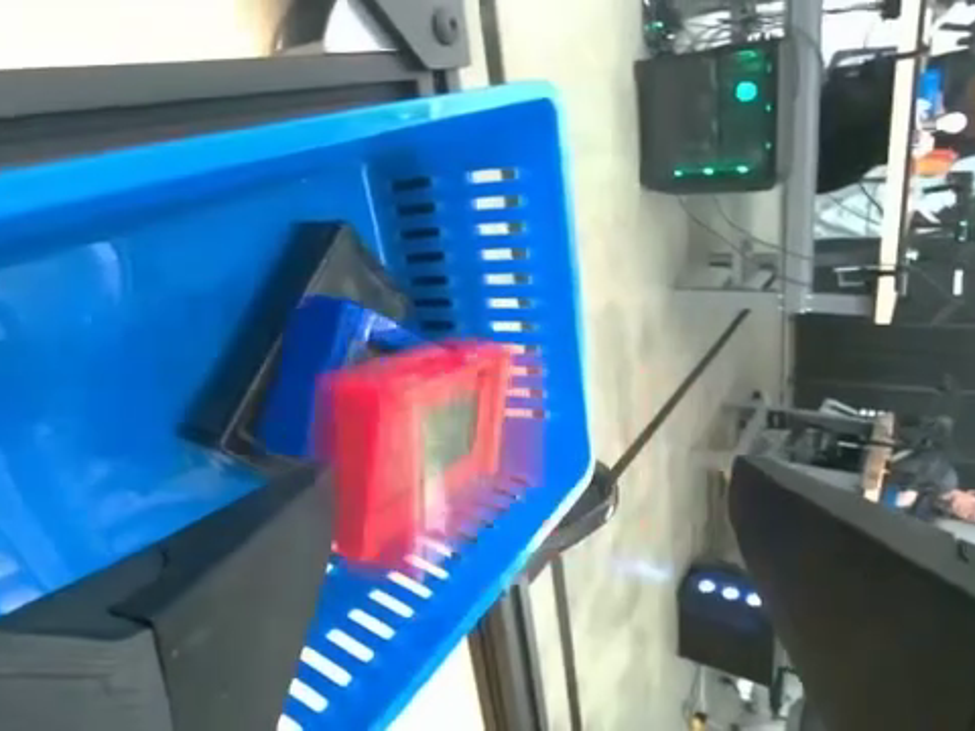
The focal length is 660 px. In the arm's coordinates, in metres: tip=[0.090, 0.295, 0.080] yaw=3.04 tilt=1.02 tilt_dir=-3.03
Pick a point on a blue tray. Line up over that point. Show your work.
Blue tray: pixel (41, 287)
Spot straight below the gripper: (236, 426)
Error right in the picture ≈ -0.033 m
Error up in the picture ≈ 0.033 m
Picture right, in the arm's axes = (cos(yaw), sin(yaw)) = (cos(3.04), sin(3.04)) = (-0.995, 0.101)
Picture up, in the arm's axes = (-sin(yaw), cos(yaw)) = (-0.101, -0.995)
Move = error right * picture right + error up * picture up = -0.033 * (-0.995, 0.101) + 0.033 * (-0.101, -0.995) = (0.030, -0.036) m
Target = tip + move = (0.090, 0.295) + (0.030, -0.036) = (0.120, 0.259) m
Distance to move = sqrt(0.030^2 + (-0.036)^2) = 0.047 m
Lined up already (within 0.02 m)? 0.047 >= 0.02, so no
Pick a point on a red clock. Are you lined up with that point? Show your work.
Red clock: pixel (411, 409)
Spot straight below the gripper: (236, 426)
Error right in the picture ≈ 0.019 m
Error up in the picture ≈ 0.005 m
Picture right, in the arm's axes = (cos(yaw), sin(yaw)) = (cos(3.04), sin(3.04)) = (-0.995, 0.101)
Picture up, in the arm's axes = (-sin(yaw), cos(yaw)) = (-0.101, -0.995)
Move = error right * picture right + error up * picture up = 0.019 * (-0.995, 0.101) + 0.005 * (-0.101, -0.995) = (-0.019, -0.003) m
Target = tip + move = (0.090, 0.295) + (-0.019, -0.003) = (0.071, 0.292) m
Distance to move = sqrt((-0.019)^2 + (-0.003)^2) = 0.019 m
Lined up (within 0.02 m)? 0.019 < 0.02, so yes
